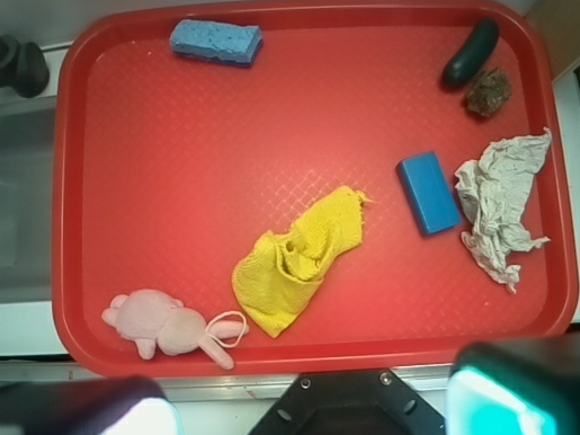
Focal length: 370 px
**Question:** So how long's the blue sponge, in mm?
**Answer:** 76 mm

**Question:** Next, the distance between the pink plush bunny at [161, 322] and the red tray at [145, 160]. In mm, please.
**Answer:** 138 mm

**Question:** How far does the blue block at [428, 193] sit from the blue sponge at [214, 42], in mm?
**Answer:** 217 mm

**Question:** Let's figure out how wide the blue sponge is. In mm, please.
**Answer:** 31 mm

